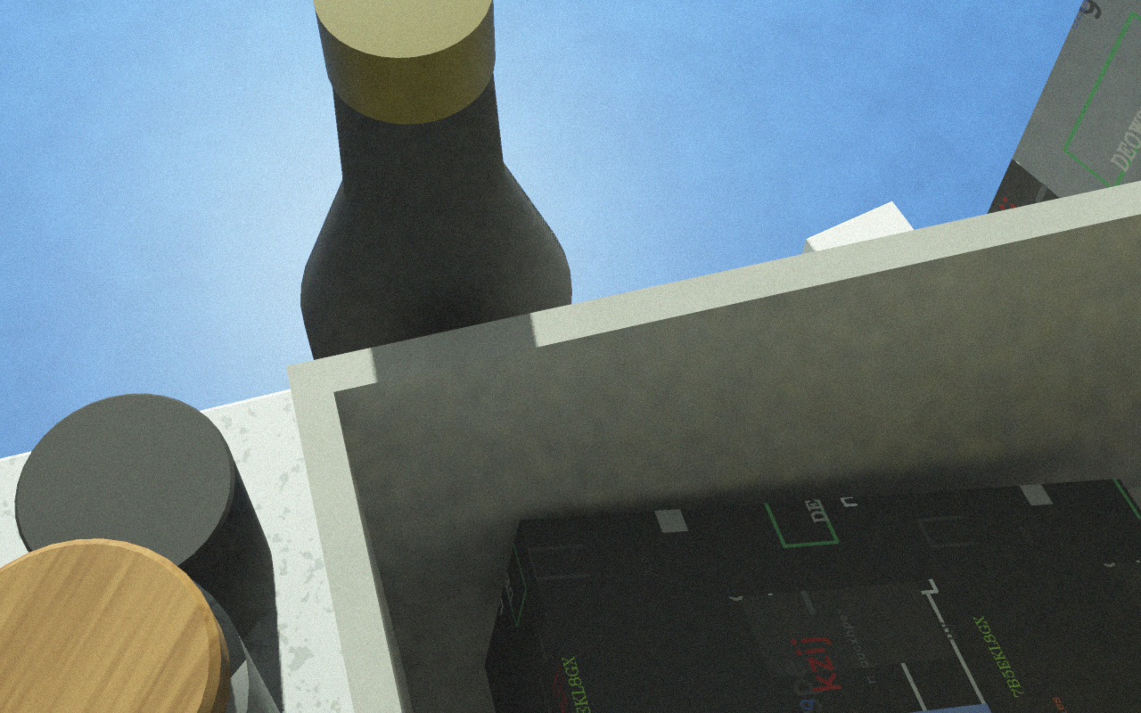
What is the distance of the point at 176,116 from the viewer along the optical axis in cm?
155.6

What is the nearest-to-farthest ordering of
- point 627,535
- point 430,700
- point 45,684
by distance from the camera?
1. point 45,684
2. point 627,535
3. point 430,700

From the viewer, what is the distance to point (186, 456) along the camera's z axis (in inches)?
15.19

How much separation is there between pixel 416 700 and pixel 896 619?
14.5 cm

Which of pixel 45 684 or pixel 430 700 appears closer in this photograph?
pixel 45 684

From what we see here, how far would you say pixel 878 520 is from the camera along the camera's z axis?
0.367 meters

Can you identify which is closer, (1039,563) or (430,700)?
(1039,563)

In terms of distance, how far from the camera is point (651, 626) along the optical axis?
0.330m

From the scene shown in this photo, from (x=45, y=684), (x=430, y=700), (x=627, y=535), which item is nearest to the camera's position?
(x=45, y=684)

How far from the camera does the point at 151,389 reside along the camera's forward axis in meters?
1.394

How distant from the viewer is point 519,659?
0.350 meters

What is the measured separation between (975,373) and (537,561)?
0.112 m

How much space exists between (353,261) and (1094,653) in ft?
0.643

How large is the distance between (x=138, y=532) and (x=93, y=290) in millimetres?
1135

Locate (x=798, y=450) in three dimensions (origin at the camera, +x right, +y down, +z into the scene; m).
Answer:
(0.055, 0.023, 0.361)

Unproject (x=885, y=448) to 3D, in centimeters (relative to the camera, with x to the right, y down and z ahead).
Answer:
(8.0, 2.3, 37.5)

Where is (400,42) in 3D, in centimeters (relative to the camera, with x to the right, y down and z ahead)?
(-2.8, -5.1, 24.1)

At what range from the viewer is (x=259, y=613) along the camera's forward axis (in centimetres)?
43.0

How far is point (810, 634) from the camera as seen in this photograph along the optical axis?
0.337m

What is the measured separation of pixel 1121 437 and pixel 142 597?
0.266 m

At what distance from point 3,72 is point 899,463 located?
4.657ft

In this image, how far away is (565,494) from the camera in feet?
1.137
